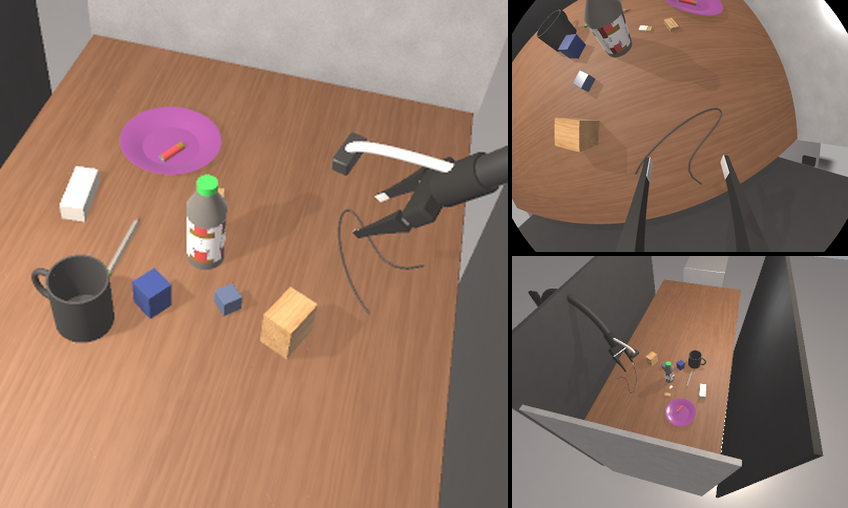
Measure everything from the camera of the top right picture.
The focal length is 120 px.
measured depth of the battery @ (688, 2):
198 millimeters
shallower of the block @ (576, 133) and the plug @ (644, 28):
the block
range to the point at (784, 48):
241 millimeters
